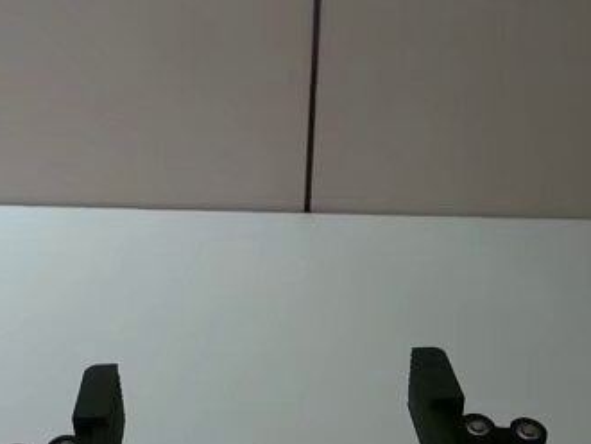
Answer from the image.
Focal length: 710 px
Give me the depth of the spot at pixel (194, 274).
425 mm
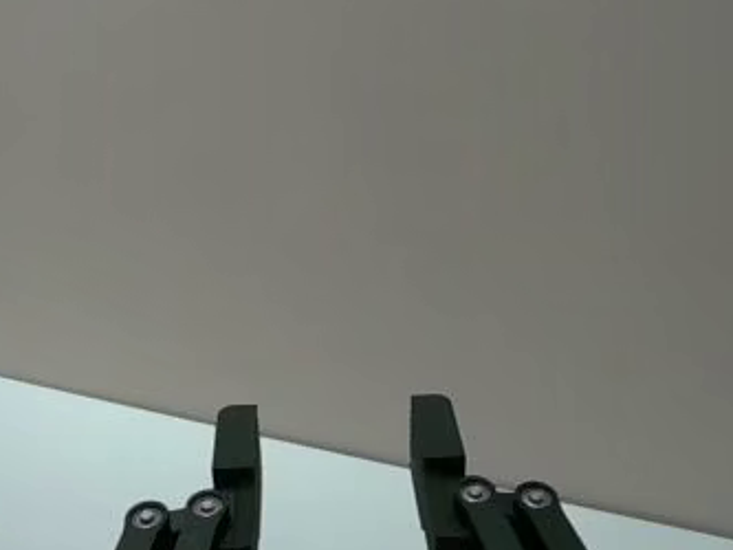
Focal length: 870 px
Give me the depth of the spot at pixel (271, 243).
479 mm
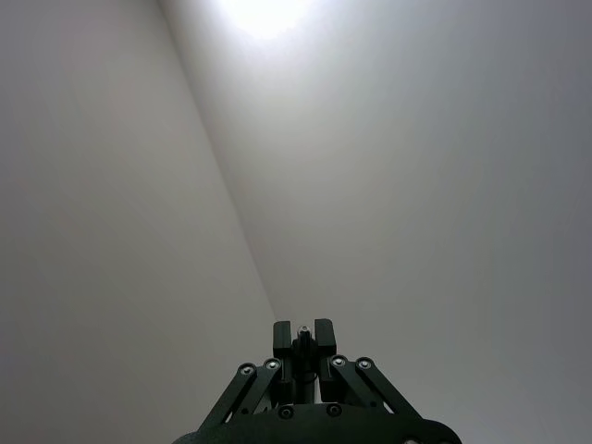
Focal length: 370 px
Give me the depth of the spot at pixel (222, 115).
865 mm
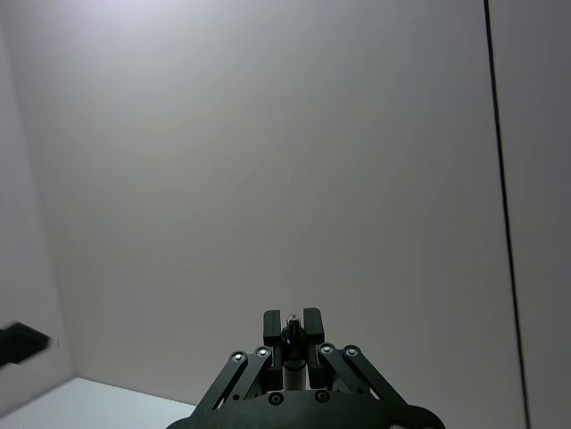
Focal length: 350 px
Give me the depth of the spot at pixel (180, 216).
674 mm
